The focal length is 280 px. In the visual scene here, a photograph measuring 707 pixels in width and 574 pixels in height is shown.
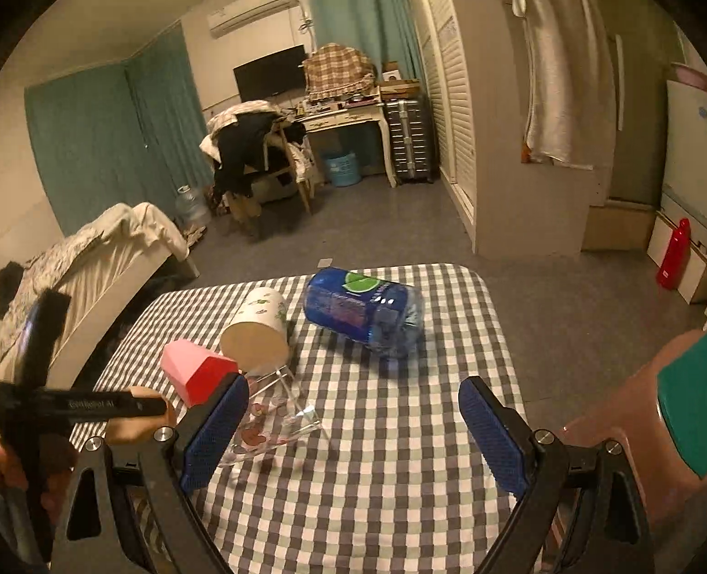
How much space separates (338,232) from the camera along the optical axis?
1712mm

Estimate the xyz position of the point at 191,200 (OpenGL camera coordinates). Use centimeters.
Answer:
(-156.8, 85.3, -233.2)

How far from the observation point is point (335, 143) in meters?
2.39

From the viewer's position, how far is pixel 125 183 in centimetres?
227.7

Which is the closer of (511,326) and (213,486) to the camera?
(213,486)

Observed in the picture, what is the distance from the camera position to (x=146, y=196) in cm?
262.5

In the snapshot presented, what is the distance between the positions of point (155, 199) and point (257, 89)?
1873mm

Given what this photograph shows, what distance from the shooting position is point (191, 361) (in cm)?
22.8

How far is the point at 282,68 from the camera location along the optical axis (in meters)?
1.95

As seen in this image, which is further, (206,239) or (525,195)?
(206,239)

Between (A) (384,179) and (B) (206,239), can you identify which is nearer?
(B) (206,239)

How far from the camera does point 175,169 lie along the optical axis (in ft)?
9.19

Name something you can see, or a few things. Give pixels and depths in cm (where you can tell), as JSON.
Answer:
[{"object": "pink stool", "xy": [651, 430]}, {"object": "brown cup", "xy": [140, 421]}, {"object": "cloth", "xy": [378, 494], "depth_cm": 16.5}]

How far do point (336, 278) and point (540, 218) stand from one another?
3.913 ft

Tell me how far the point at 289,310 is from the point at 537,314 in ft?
3.10

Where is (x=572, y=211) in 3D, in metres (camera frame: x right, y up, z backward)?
(1.012, 0.362, -0.981)

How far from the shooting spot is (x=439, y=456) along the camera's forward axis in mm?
180

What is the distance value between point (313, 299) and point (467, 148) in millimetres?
1416
